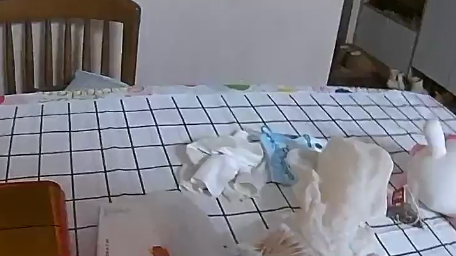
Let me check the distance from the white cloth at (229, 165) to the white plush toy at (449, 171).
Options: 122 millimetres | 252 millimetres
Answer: 252 millimetres
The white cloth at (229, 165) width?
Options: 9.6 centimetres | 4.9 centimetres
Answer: 9.6 centimetres
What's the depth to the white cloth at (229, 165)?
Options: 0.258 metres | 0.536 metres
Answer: 0.536 metres
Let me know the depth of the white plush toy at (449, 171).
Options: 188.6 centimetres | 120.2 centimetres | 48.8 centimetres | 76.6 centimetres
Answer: 48.8 centimetres
